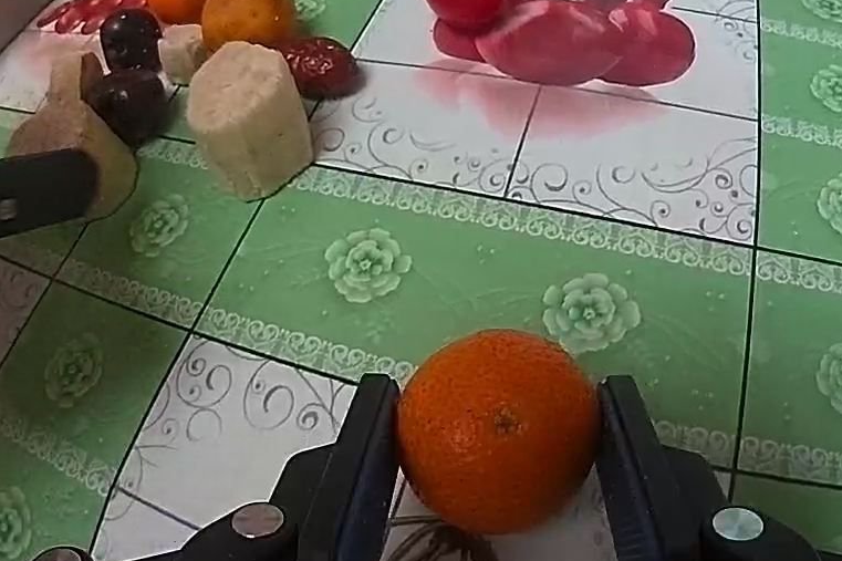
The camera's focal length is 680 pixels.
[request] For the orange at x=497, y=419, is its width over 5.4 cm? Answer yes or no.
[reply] No
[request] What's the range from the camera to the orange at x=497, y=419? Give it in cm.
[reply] Around 9.4 cm
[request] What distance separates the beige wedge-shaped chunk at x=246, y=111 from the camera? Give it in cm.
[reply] Around 16.4 cm
